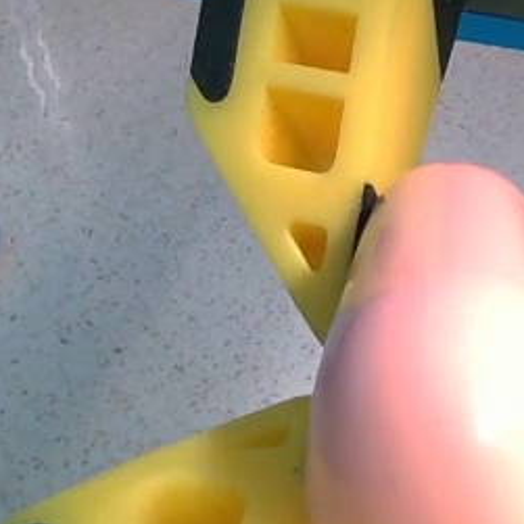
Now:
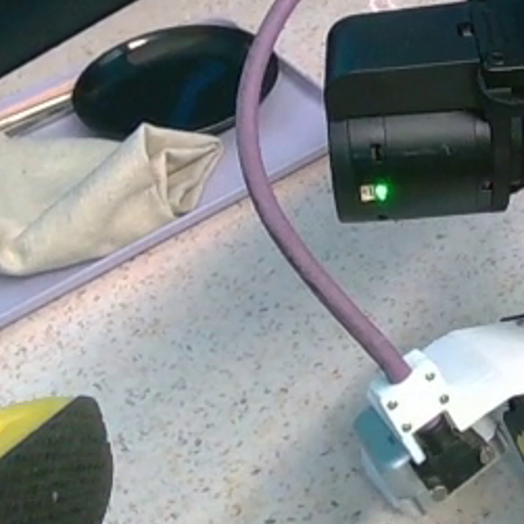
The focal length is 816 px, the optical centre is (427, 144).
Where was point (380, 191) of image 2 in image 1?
moved
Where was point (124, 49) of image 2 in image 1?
out of view
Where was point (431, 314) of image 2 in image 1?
[114, 445]
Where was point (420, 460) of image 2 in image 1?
out of view
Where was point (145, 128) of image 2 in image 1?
out of view
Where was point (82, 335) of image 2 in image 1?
out of view
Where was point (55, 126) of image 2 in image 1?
out of view
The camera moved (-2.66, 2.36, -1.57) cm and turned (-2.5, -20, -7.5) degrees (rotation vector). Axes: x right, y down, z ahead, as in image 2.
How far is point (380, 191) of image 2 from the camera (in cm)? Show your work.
In image 1: it moved, so can't triangulate
Depth ≈ 26.1 cm
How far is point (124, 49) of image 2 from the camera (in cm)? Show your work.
In image 1: out of view, so can't triangulate
Depth ≈ 62.6 cm
